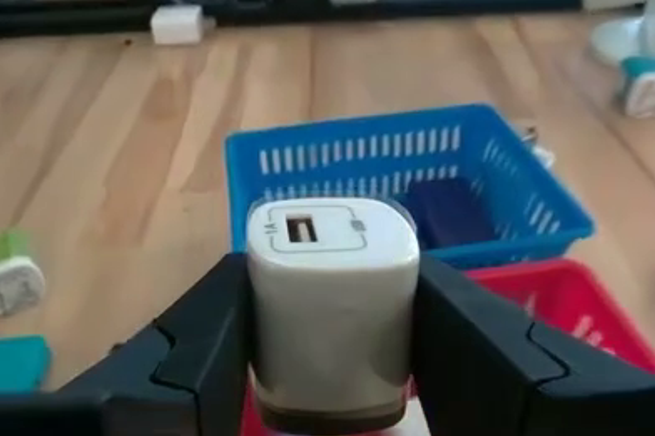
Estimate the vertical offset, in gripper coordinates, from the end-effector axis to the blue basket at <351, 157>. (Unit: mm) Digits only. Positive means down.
39

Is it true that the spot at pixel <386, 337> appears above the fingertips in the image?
no

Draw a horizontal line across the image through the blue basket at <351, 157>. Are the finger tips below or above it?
below

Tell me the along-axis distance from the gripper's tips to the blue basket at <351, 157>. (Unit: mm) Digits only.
207

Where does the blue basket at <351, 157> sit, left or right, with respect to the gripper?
right

